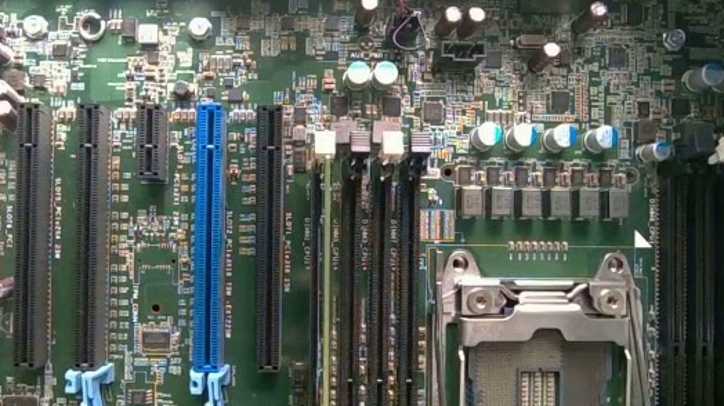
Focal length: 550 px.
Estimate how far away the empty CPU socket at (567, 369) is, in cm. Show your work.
Physical size ≈ 6.0 cm
Edge pixels: (460, 376), (632, 366)
Size in the image = √((632 − 460)² + (376 − 366)²) = 172 px
Distance = focal length × physical size ÷ size in the image = 550 × 6.0 ÷ 172 = 19.2 cm
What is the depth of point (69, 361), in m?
0.192
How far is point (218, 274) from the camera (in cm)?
18.7
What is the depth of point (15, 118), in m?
0.187
